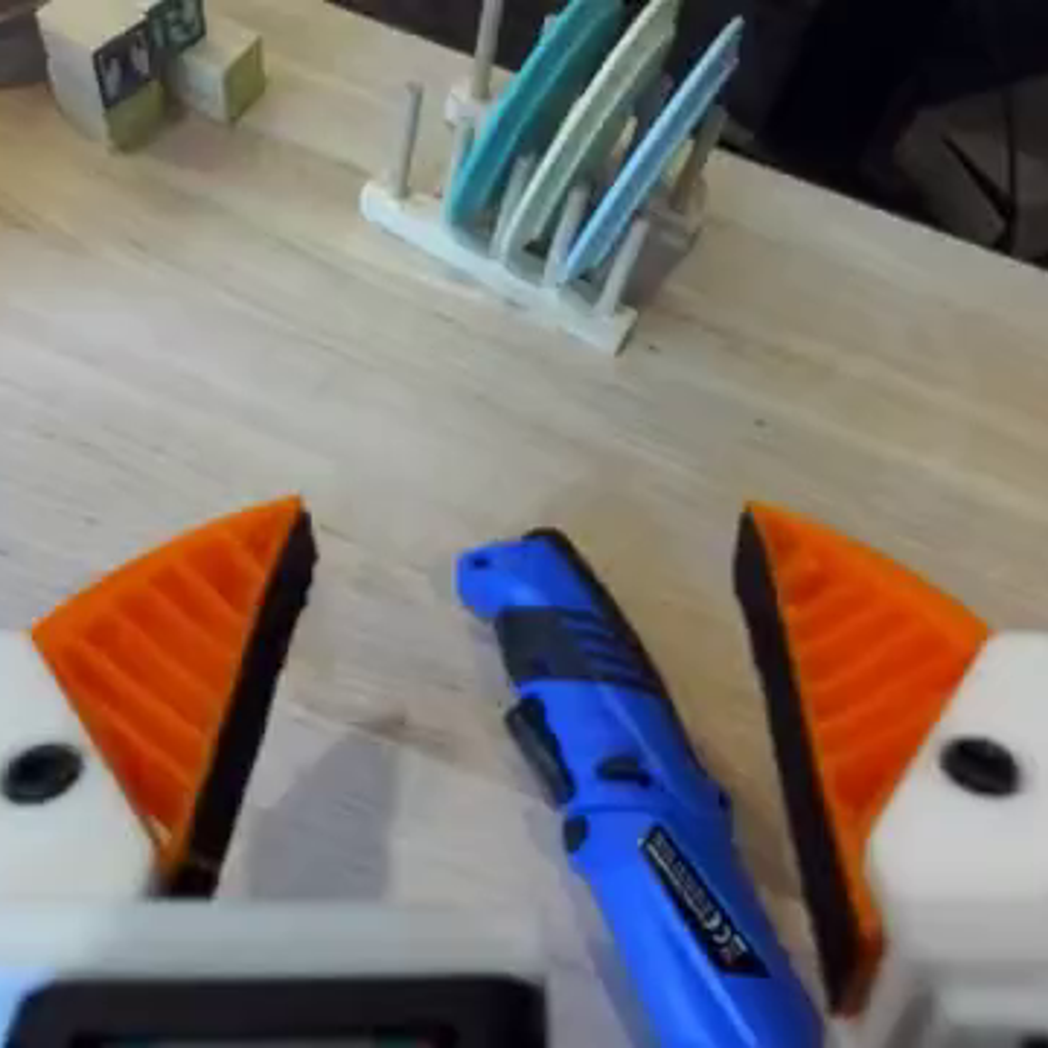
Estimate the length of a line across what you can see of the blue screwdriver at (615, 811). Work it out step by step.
Real size ≈ 5.1 cm
Edges: (562, 834), (709, 771)
Size in pixels = √((709 - 562)² + (834 - 771)²) = 160 px
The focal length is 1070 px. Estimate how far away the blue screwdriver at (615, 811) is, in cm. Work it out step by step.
Depth = focal length × real size / size in pixels = 1070 × 5.1 / 160 = 34.1 cm
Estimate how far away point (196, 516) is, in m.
0.392
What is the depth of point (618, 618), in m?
0.364
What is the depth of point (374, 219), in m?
0.460
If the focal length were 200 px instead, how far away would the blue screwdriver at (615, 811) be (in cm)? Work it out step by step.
Depth = focal length × real size / size in pixels = 200 × 5.1 / 160 = 6.4 cm
